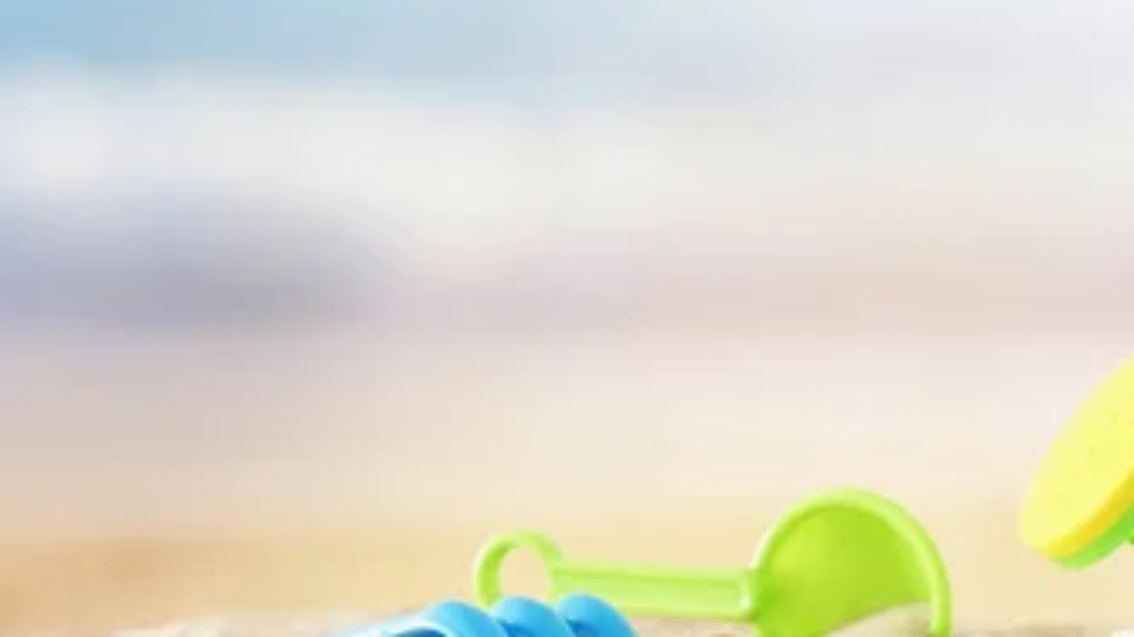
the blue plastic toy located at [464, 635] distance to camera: 41.3 in
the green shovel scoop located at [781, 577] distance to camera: 46.7 in
